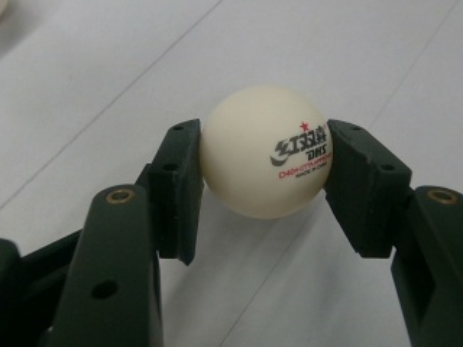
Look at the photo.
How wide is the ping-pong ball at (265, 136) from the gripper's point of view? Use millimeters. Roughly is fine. 42
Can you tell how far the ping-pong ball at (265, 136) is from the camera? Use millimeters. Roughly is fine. 92
